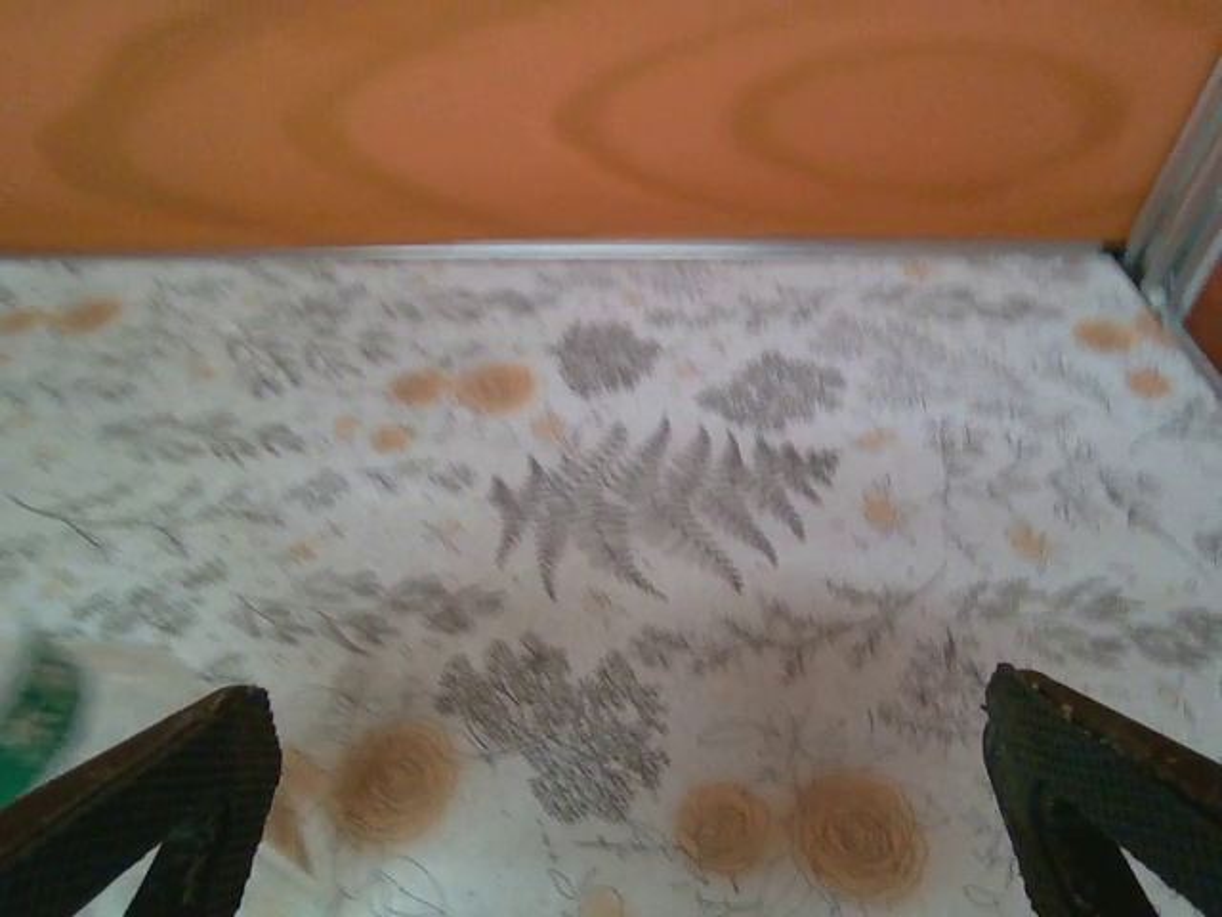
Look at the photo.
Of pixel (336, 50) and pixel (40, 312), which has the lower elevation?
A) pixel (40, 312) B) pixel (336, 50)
A
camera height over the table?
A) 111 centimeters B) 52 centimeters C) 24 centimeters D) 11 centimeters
C
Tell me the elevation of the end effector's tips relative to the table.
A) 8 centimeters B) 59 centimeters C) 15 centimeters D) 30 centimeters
C
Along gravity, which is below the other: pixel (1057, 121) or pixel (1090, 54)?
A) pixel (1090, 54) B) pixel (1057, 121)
B
